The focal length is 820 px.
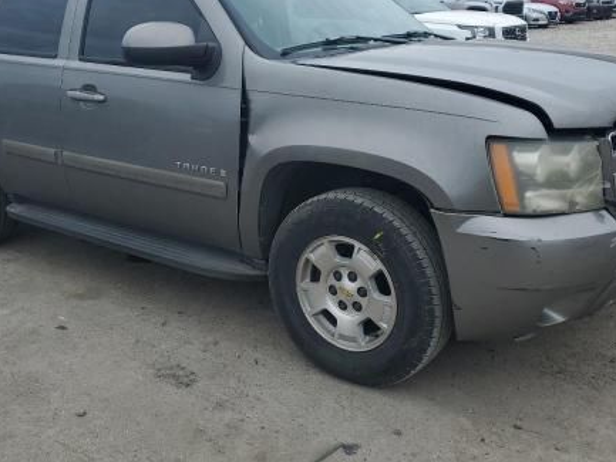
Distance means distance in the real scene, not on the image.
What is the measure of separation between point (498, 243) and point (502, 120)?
444 mm

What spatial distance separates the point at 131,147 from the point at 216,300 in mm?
992

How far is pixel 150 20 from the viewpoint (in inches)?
156

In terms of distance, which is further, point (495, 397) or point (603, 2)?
point (603, 2)

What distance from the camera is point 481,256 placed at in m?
2.97

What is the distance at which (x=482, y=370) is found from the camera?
11.9ft

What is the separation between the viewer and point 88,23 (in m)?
4.21

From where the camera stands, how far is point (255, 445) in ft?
10.1

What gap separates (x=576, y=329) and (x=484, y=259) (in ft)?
4.16

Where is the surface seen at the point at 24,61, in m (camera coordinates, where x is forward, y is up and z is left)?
(4.47, 0.94, 1.58)

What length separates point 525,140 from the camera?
2922mm

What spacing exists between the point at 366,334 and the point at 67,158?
6.39 feet

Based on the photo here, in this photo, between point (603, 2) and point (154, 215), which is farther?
point (603, 2)

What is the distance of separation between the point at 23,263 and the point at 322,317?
237cm

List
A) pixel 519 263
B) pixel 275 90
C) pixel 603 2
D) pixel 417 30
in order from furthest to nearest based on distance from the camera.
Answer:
1. pixel 603 2
2. pixel 417 30
3. pixel 275 90
4. pixel 519 263

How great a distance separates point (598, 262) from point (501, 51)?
3.86ft

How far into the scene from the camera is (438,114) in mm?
3028

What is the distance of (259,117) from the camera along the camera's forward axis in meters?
3.51

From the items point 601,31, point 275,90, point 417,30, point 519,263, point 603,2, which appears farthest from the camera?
point 603,2

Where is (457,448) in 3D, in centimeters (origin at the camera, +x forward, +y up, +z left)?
(306, -80, -55)

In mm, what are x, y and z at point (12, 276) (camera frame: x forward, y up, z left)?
(4825, -270, 1755)

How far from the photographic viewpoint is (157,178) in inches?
154

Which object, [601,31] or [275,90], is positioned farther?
[601,31]
